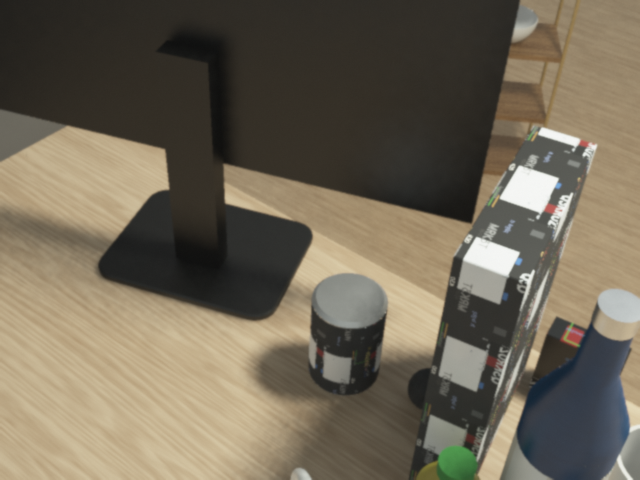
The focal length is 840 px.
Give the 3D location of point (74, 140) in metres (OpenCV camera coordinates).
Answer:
(-0.341, -0.138, 1.162)

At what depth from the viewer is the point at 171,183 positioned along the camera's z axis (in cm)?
90.5

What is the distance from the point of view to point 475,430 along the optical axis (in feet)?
2.242

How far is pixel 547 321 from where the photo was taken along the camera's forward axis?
2.138m

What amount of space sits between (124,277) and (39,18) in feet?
0.962

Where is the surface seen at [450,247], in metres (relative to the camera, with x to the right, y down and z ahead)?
(0.364, 0.021, 2.333)

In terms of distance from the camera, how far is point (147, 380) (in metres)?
0.858

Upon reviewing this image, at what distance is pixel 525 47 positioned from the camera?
2342mm

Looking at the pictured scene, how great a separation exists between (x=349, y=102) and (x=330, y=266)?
0.842 ft

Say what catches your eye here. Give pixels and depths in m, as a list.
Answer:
- can [346, 333]: 0.785 m
- bottle [579, 403]: 0.581 m

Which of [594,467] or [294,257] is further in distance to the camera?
[294,257]

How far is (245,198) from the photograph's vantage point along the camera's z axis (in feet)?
3.552

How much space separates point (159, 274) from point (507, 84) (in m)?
1.862

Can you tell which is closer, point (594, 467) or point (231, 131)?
point (594, 467)

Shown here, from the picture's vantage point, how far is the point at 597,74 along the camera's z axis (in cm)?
307.2

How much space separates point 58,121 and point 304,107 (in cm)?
30.4

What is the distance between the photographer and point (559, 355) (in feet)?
2.698

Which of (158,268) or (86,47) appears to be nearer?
(86,47)
